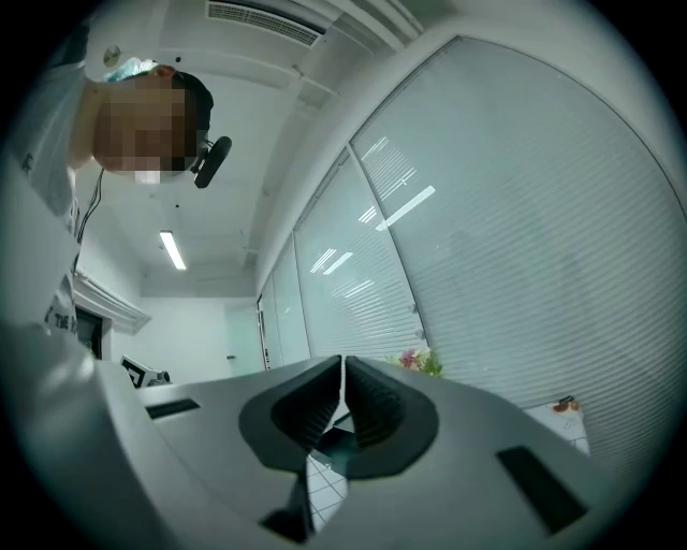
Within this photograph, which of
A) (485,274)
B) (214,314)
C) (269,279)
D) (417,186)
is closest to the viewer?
(485,274)

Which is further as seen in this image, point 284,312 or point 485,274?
point 284,312

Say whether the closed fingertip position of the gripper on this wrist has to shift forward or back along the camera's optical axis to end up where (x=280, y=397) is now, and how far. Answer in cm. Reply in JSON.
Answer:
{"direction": "back", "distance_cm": 4.8}

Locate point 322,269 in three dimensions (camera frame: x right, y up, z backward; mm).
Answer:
(-176, 53, -1240)

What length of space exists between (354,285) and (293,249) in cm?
109.1

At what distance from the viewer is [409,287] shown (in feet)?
2.105

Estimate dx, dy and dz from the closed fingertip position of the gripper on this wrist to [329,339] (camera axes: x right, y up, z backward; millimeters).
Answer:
(-113, -417, -1034)

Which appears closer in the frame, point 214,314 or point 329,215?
point 329,215

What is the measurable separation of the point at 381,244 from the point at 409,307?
33.7 cm

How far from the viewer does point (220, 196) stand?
2.092 meters

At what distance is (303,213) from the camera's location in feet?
5.174

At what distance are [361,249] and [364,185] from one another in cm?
39.5

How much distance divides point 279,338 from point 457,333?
7.609 ft

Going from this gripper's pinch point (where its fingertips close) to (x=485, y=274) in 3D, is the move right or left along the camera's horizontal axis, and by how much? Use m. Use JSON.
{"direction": "right", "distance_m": 0.459}

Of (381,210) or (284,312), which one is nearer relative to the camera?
(381,210)

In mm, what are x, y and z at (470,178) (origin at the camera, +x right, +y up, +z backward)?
(449, 349, -443)

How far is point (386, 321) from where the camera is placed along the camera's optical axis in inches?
29.39

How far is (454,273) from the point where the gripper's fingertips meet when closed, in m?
0.569

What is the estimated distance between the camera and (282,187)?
231.2 centimetres

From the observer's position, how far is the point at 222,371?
294.2cm

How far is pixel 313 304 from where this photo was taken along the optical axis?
1.336 meters

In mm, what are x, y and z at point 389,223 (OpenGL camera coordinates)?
(211, 251, -746)

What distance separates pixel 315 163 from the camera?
4.656 feet

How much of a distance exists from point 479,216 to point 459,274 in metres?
0.211

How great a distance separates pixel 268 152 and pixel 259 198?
2.978 ft

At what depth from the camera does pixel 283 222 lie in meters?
2.069

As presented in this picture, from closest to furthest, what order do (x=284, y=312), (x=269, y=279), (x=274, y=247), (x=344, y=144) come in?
1. (x=344, y=144)
2. (x=284, y=312)
3. (x=274, y=247)
4. (x=269, y=279)
